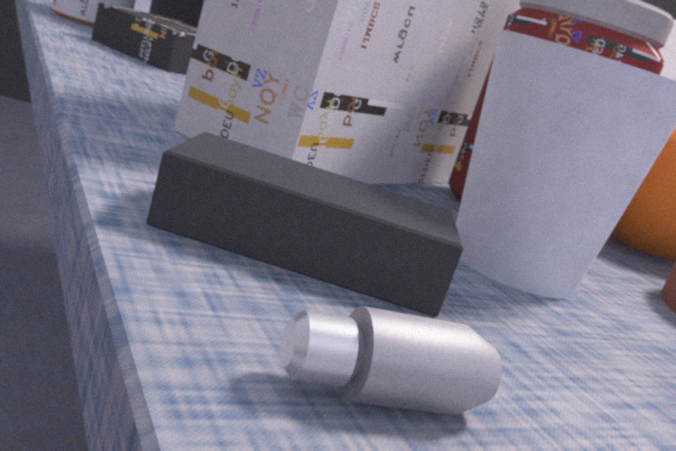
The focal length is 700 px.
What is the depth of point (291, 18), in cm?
27.5
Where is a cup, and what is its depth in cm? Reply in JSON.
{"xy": [557, 161], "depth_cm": 23.1}
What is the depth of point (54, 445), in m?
1.016
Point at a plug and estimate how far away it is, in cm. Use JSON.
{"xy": [393, 359], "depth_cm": 13.3}
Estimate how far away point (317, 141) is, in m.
0.288
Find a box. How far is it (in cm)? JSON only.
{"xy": [308, 221], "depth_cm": 19.4}
